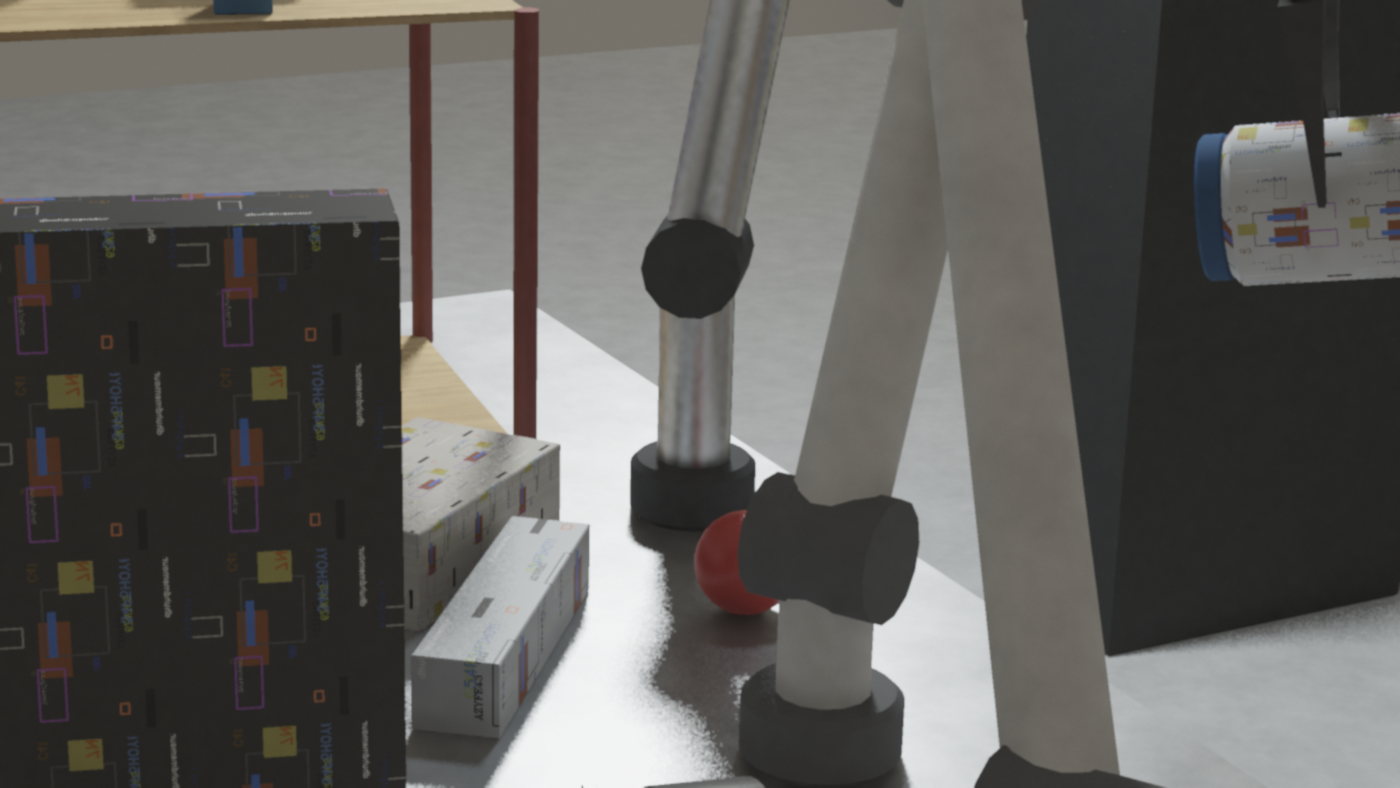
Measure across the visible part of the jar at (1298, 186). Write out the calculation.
Actual size ≈ 8.7 cm
Edges: (1295, 122), (1304, 281)
Size in pixels = sqrt((1304 - 1295)^2 + (281 - 122)^2) = 159 px
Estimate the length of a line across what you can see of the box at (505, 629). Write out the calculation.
Actual size ≈ 5.9 cm
Edges: (453, 598), (549, 655)
Size in pixels = sqrt((549 - 453)^2 + (655 - 598)^2) = 112 px
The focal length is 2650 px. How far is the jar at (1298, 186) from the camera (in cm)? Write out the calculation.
Distance = focal length * actual size / size in pixels = 2650 * 8.7 / 159 = 145.0 cm
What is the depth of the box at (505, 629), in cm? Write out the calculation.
Distance = focal length * actual size / size in pixels = 2650 * 5.9 / 112 = 139.6 cm
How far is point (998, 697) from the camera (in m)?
1.057
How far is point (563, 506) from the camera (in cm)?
159.3
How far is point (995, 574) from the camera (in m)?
1.078
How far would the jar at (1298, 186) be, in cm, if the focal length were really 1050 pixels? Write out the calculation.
Distance = focal length * actual size / size in pixels = 1050 * 8.7 / 159 = 57.5 cm
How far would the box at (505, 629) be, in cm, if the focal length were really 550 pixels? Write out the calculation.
Distance = focal length * actual size / size in pixels = 550 * 5.9 / 112 = 29.0 cm
